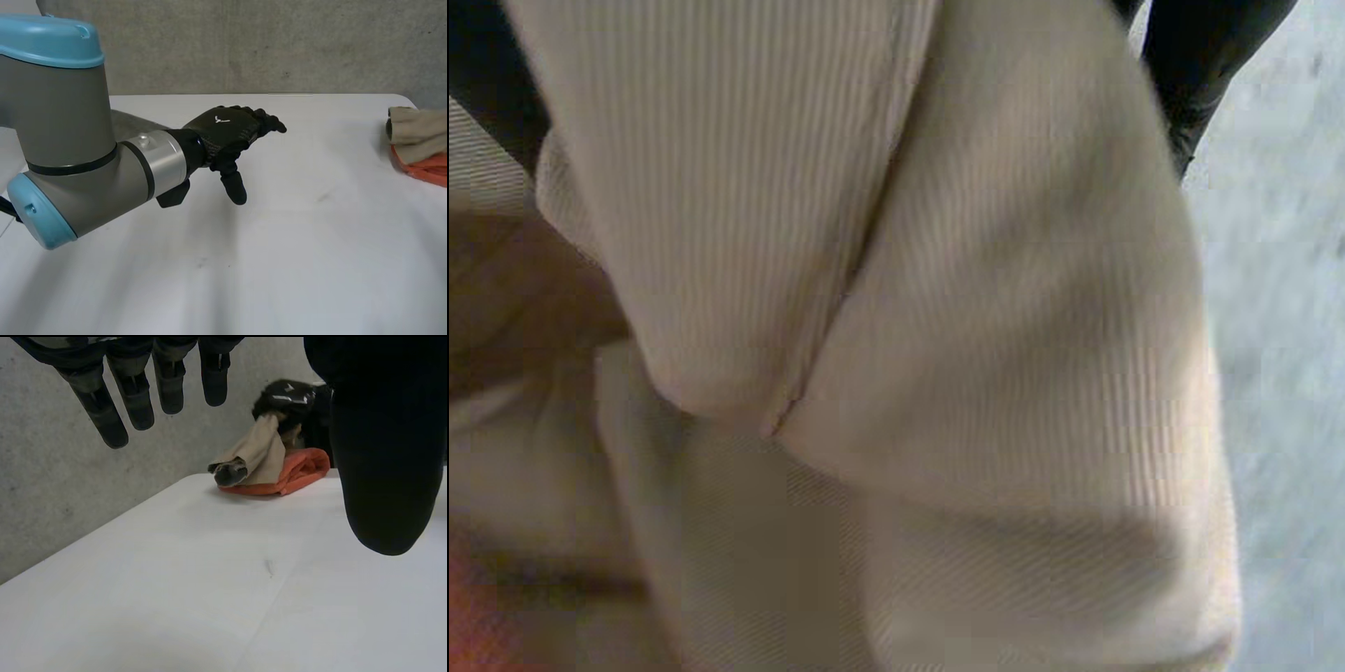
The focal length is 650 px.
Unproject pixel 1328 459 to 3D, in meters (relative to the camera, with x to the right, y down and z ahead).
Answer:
(0.293, 0.083, 0.445)

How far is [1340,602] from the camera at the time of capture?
43.9cm

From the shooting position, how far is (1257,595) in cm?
44.9

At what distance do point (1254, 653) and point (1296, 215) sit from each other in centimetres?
30.4

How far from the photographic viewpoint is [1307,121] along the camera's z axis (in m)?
0.461

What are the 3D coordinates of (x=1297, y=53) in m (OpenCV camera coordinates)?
(0.287, -0.202, 0.458)

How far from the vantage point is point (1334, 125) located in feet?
1.500

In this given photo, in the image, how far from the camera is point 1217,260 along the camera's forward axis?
1.529 ft

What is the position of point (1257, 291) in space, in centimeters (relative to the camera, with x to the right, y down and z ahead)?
(25.5, -3.2, 46.0)

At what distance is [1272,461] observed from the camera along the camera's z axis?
45.2cm

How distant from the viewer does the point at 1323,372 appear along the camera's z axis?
1.471 ft

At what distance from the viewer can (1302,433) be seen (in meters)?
0.449

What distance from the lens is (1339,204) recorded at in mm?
453
